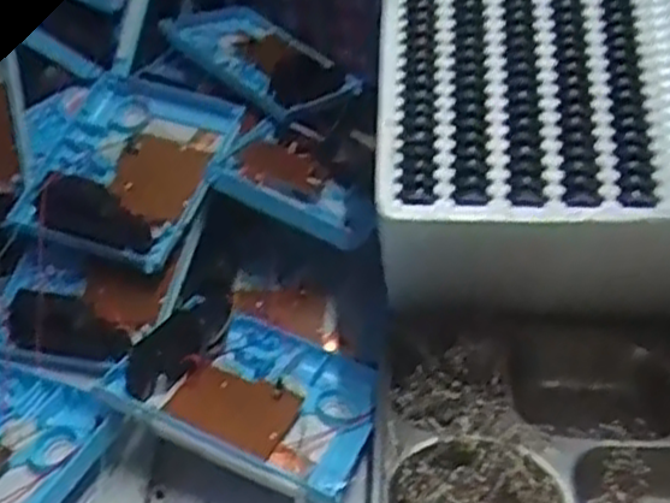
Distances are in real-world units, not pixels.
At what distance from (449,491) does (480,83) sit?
262 millimetres

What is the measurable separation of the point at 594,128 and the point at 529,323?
6.45 inches

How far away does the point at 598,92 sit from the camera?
571 mm

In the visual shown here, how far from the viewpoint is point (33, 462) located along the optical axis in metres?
0.549

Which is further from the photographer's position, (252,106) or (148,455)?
(252,106)

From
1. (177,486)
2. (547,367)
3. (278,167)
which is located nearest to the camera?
(177,486)

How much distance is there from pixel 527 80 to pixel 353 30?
333mm

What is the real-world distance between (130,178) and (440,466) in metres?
0.339

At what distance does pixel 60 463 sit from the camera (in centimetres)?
53.3

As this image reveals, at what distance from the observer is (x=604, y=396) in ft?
2.055

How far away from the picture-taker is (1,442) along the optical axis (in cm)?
56.6

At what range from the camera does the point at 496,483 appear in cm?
51.1

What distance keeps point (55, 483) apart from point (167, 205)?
0.253m

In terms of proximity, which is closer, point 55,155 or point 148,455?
point 148,455

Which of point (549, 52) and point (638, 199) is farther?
point (549, 52)

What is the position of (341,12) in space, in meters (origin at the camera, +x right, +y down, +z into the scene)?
(0.006, -0.240, 0.885)

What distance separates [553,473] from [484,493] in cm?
4.6

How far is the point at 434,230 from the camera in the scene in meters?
0.537

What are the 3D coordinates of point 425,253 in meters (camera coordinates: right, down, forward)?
(0.059, 0.001, 0.575)

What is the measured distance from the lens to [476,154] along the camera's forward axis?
1.841ft

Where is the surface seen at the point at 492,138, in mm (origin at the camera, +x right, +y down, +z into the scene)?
(101, -72, 564)

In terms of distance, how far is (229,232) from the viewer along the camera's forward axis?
688 mm

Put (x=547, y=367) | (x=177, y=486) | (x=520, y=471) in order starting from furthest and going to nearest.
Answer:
(x=547, y=367) → (x=177, y=486) → (x=520, y=471)
